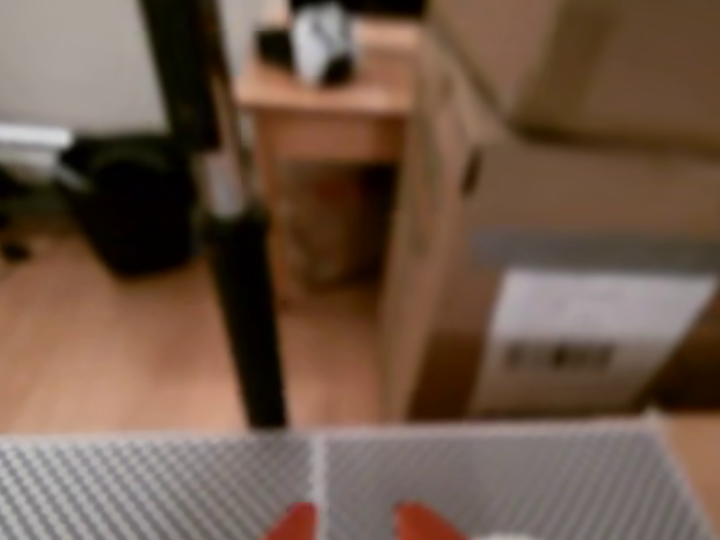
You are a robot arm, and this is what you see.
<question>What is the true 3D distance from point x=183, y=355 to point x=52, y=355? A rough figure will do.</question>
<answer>It comes to 231 mm.</answer>
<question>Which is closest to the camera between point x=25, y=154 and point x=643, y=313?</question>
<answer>That's point x=643, y=313.</answer>
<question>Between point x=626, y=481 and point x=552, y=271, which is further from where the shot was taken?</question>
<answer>Point x=552, y=271 is further away.</answer>
